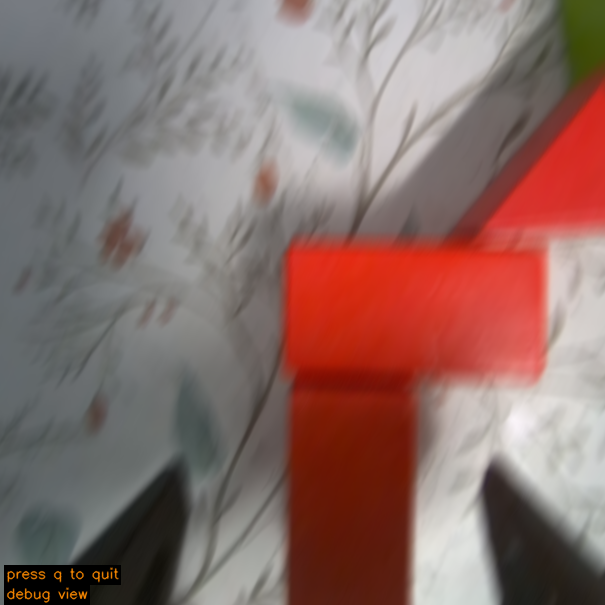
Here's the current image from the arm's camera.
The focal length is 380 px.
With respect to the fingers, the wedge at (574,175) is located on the right.
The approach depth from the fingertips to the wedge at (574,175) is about two centimetres.
